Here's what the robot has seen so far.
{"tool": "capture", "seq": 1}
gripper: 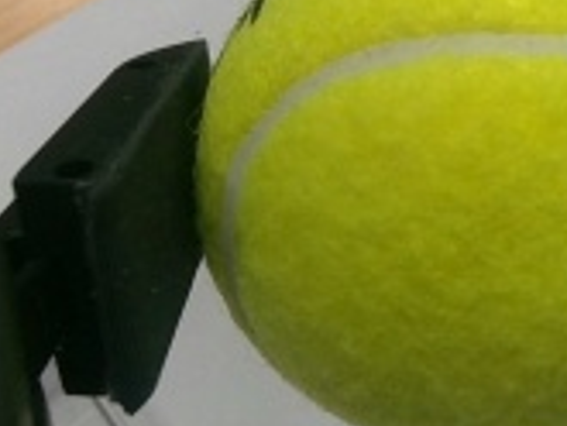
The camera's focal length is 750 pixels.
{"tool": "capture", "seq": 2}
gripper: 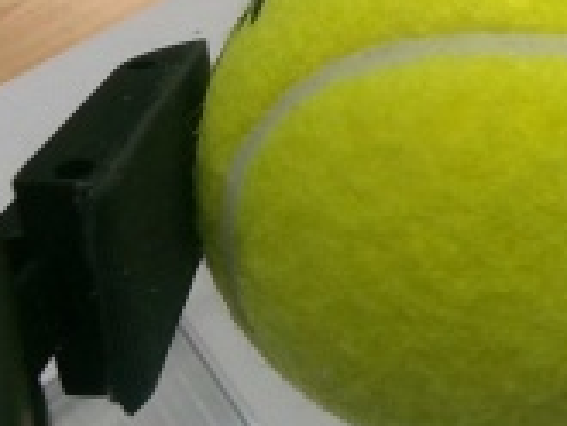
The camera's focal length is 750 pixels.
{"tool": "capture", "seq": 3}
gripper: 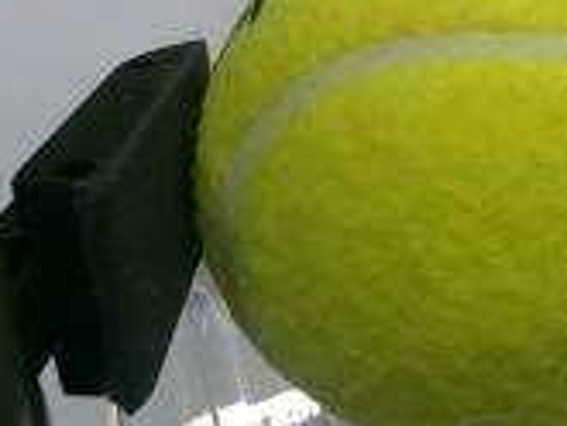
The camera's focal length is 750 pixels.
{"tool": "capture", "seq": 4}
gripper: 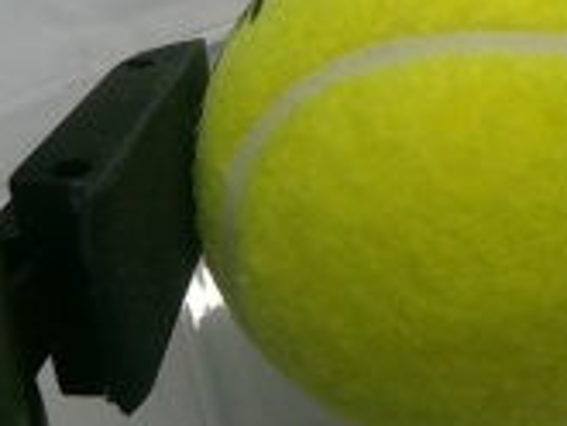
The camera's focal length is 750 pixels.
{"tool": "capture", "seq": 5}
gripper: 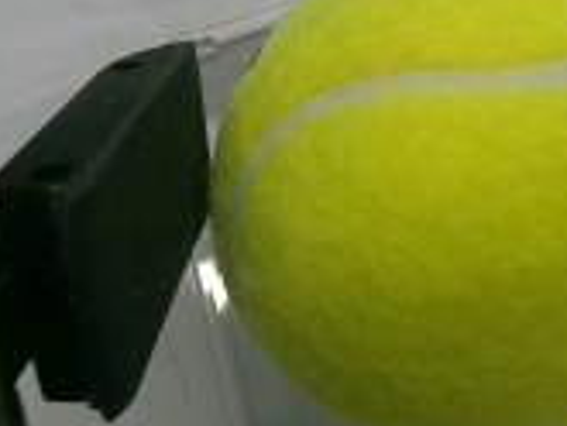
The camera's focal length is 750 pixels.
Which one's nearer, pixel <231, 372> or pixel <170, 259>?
Pixel <170, 259>.
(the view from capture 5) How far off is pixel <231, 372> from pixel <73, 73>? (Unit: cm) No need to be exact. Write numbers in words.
Seven centimetres.
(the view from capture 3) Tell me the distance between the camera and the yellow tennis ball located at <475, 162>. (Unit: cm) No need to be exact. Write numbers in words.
Six centimetres.
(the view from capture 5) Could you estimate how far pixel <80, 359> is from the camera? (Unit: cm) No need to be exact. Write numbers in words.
Eight centimetres.
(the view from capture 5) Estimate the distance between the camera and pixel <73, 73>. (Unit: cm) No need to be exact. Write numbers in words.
Sixteen centimetres.
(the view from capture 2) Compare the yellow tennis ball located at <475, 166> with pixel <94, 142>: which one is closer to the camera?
The yellow tennis ball located at <475, 166>.
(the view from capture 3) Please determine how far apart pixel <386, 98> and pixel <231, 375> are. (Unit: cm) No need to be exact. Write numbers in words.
Fifteen centimetres.
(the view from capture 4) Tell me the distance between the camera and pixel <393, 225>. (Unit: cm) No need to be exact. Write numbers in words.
Seven centimetres.
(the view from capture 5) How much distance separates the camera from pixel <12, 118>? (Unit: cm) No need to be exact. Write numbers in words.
Sixteen centimetres.
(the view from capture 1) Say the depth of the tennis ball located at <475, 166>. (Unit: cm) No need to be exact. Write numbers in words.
Six centimetres.
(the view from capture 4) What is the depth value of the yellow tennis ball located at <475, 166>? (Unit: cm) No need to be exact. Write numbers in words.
Seven centimetres.
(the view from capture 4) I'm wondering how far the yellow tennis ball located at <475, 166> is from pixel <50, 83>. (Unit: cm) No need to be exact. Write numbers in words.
Twelve centimetres.
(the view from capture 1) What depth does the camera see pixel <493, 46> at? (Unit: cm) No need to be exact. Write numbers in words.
Six centimetres.
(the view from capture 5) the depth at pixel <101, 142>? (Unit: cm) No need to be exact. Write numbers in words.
Eight centimetres.
